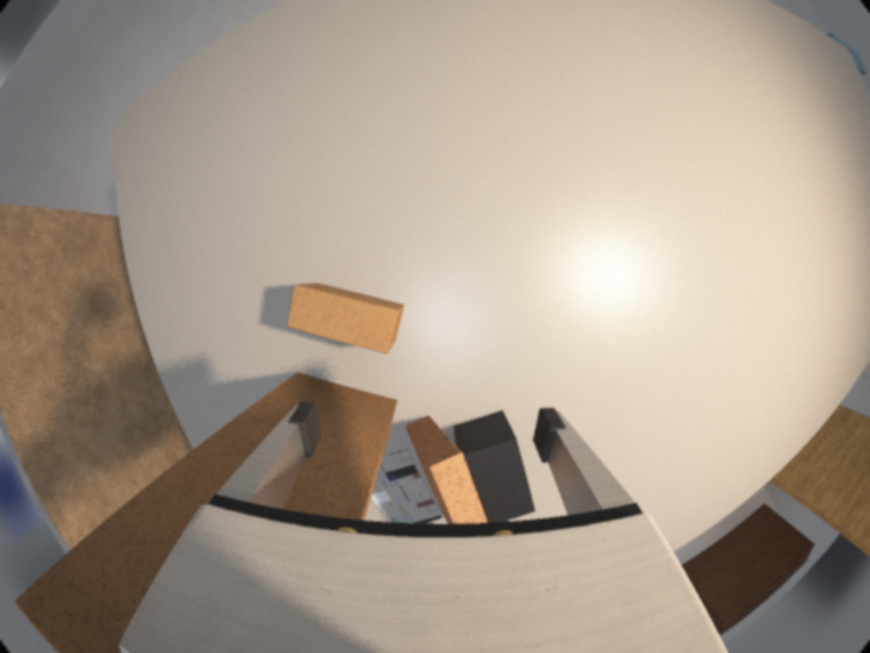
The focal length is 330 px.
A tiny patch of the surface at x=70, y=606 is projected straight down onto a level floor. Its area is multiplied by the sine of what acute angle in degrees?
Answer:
0
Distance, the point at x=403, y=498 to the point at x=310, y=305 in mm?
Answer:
195
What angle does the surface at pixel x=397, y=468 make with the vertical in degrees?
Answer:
90
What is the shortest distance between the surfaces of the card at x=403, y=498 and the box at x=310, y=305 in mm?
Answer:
96
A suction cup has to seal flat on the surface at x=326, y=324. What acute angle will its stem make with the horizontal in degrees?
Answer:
90
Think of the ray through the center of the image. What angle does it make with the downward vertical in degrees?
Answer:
8
